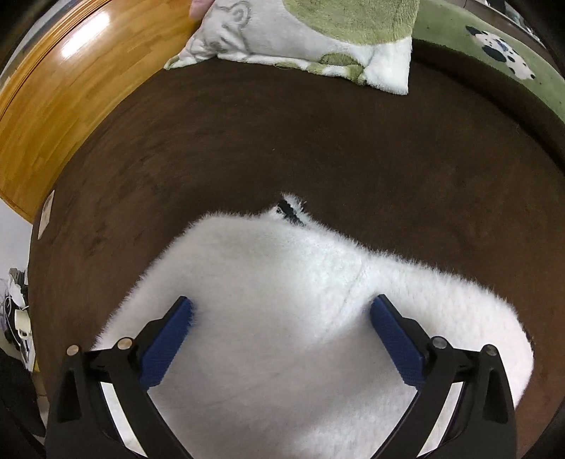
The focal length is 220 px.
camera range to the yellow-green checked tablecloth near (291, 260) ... not in frame
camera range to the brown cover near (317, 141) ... 19.0 centimetres
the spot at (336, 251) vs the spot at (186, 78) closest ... the spot at (336, 251)
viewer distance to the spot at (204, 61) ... 38.2 centimetres
